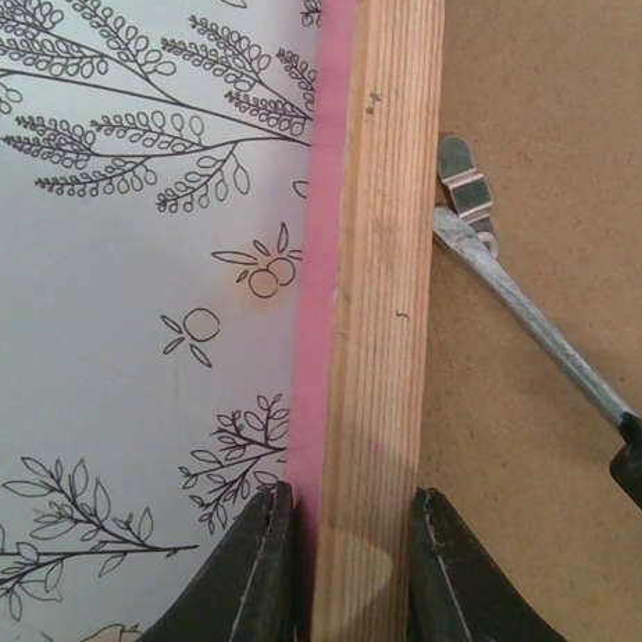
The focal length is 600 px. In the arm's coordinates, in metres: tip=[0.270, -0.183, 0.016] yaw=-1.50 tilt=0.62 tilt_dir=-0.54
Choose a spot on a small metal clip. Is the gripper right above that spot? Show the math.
Small metal clip: at (457, 173)
Spot straight below the gripper: (347, 524)
Offset right in the picture ≈ 0.021 m
Offset up in the picture ≈ 0.058 m
Picture right, in the arm's axes = (cos(yaw), sin(yaw)) = (cos(-1.50), sin(-1.50)) = (0.071, -0.997)
Picture up, in the arm's axes = (-sin(yaw), cos(yaw)) = (0.997, 0.071)
Move = offset right * picture right + offset up * picture up = 0.021 * (0.071, -0.997) + 0.058 * (0.997, 0.071) = (0.059, -0.017) m
New position = tip + move = (0.270, -0.183) + (0.059, -0.017) = (0.329, -0.200) m
Length of the move = sqrt(0.059^2 + (-0.017)^2) = 0.061 m
Lined up (within 0.02 m)? 0.061 >= 0.02, so no
